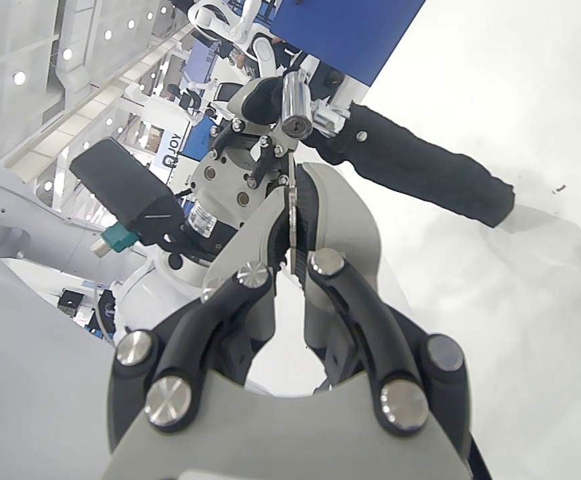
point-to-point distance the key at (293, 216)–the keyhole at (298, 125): 9.3 cm.
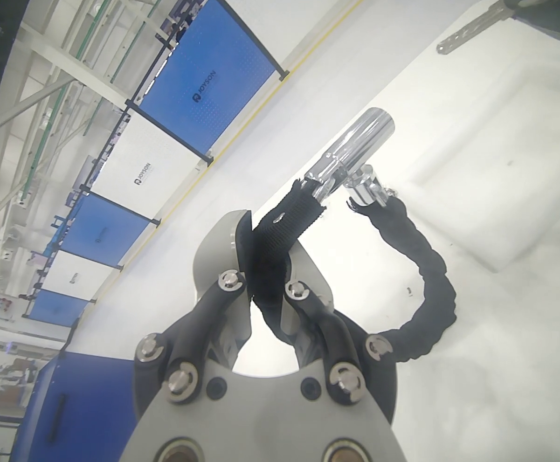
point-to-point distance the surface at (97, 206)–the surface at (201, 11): 293.1 cm.
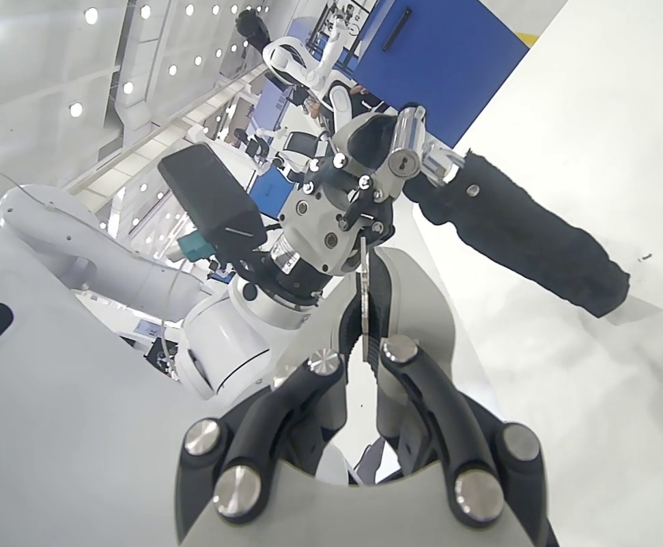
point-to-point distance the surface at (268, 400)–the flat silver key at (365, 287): 5.3 cm.
